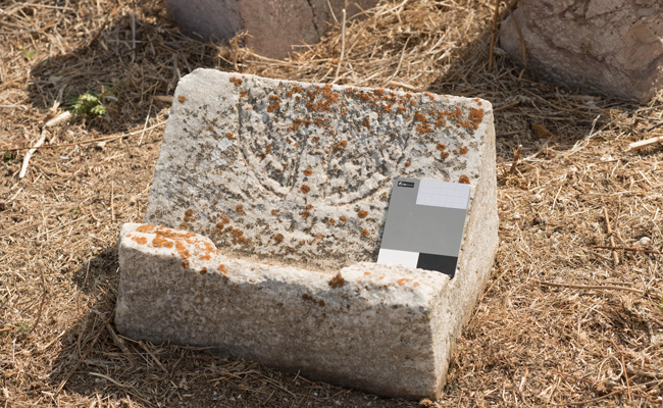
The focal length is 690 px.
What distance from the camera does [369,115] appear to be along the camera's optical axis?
9.29 feet

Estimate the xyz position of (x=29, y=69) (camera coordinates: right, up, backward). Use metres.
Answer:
(-2.11, 0.93, -4.79)

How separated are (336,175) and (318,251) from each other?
322 mm

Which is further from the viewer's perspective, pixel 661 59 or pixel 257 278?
pixel 661 59

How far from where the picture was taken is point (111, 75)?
4.62 meters

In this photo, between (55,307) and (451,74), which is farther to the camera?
(451,74)

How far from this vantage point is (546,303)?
298cm

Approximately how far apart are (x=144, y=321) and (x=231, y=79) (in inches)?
42.7

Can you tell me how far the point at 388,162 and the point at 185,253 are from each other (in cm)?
87

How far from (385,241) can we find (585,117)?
200cm

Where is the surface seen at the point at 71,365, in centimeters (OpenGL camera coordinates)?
(-106, -66, -281)

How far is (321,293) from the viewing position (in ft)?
8.11

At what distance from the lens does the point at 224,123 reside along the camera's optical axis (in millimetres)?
2908

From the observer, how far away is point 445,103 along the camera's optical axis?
277 cm

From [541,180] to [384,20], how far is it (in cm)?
185

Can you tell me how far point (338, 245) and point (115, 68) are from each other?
271 centimetres

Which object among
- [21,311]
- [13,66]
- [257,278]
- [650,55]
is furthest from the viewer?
[13,66]

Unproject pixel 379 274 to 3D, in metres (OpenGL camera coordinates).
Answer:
(0.17, -0.25, -2.47)

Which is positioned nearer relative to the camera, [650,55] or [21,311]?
[21,311]

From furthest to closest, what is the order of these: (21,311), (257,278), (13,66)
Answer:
1. (13,66)
2. (21,311)
3. (257,278)

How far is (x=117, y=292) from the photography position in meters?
2.95

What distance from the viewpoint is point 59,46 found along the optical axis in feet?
16.2

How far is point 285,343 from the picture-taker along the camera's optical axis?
2.62 meters
